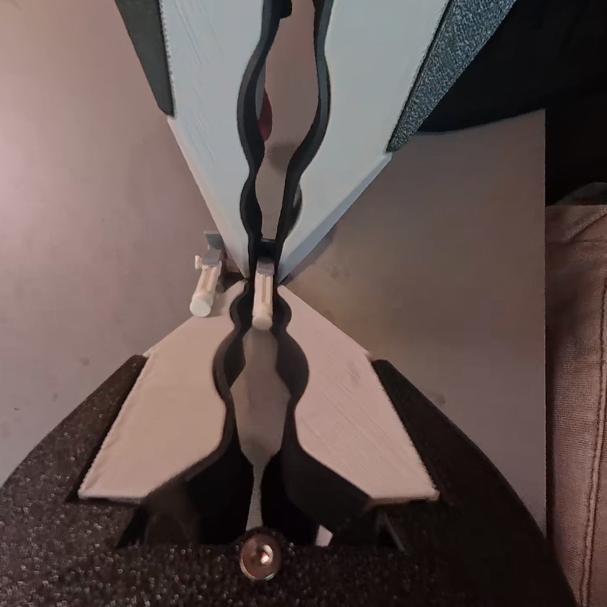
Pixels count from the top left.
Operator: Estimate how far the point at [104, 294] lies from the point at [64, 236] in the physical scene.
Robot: 3.1 centimeters
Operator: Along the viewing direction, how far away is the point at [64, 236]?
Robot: 15.1 centimeters
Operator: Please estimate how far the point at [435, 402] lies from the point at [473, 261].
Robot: 6.8 centimeters
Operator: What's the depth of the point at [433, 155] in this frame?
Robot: 18.8 centimeters
